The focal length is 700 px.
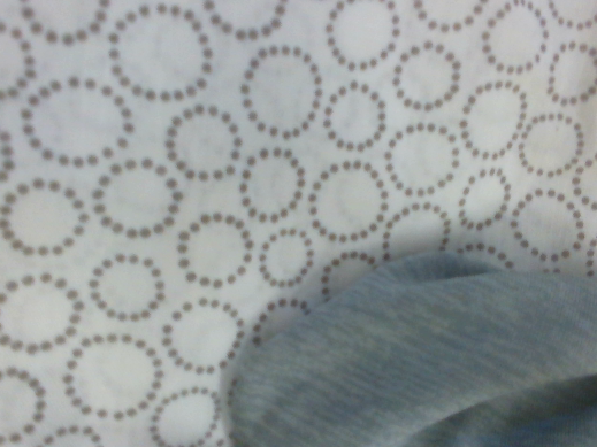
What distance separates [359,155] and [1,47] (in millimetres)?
60

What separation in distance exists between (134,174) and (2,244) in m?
0.022

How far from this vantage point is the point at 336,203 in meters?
0.124

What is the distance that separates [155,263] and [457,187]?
5.8 centimetres

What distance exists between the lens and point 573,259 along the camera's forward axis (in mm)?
144

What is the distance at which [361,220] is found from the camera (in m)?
0.126

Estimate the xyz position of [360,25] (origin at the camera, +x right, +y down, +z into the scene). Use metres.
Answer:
(0.010, -0.033, 0.119)

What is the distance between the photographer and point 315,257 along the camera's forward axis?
0.407 feet

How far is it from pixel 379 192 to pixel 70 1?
6.0 centimetres

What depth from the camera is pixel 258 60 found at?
0.114 meters

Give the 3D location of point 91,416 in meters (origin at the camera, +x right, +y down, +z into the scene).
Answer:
(-0.034, 0.032, 0.114)

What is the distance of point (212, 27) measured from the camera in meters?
0.111

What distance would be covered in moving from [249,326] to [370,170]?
0.116ft

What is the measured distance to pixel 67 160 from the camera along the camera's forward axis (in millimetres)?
106

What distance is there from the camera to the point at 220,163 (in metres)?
0.115

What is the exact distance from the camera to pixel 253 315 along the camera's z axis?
4.79 inches

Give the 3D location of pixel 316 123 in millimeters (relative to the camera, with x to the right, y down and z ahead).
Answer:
(3, -17, 120)

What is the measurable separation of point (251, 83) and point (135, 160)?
0.90 inches
